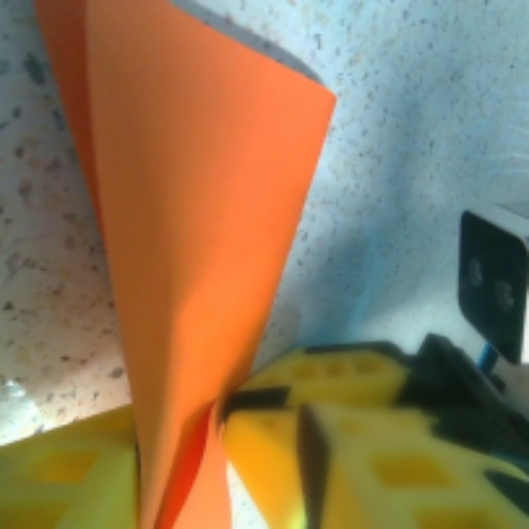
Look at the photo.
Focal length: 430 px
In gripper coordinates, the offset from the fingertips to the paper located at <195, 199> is 1.0 cm left, 3.9 cm up and 3.4 cm forward.
